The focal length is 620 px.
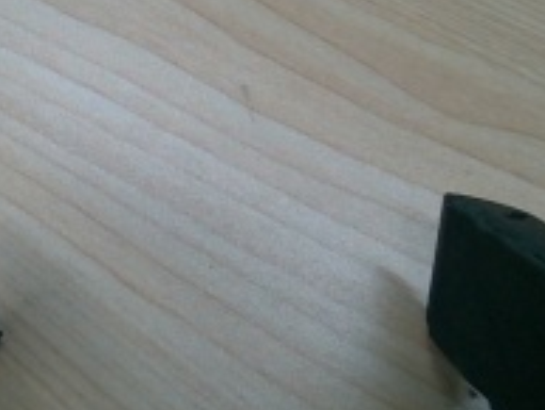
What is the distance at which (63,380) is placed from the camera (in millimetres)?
97

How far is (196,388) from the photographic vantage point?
0.330ft

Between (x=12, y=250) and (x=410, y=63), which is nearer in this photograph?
(x=12, y=250)

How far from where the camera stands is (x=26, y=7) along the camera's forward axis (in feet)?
0.430

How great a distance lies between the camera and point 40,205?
110mm

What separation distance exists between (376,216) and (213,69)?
4.5 cm

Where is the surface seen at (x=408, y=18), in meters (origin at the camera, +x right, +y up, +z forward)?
(0.030, 0.042, 0.146)

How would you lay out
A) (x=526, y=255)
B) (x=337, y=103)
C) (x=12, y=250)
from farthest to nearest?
1. (x=337, y=103)
2. (x=12, y=250)
3. (x=526, y=255)

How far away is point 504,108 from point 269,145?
0.050 meters

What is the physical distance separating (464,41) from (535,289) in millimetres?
84

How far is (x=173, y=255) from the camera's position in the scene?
4.33 inches

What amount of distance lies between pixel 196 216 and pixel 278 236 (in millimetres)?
15

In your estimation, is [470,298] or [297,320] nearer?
[470,298]

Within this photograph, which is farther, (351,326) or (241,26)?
(241,26)

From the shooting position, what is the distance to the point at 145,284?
0.107m

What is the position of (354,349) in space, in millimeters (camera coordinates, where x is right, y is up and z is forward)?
(13, -24, 108)

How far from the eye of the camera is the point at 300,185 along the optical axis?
0.121 meters

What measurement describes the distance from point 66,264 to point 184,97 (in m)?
0.043

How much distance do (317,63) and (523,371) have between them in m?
0.078

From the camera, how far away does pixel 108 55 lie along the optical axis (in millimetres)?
128

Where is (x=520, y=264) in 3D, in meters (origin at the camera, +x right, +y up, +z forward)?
(0.028, -0.007, 0.078)

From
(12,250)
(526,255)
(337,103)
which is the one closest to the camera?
(526,255)

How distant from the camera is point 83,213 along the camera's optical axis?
111 millimetres
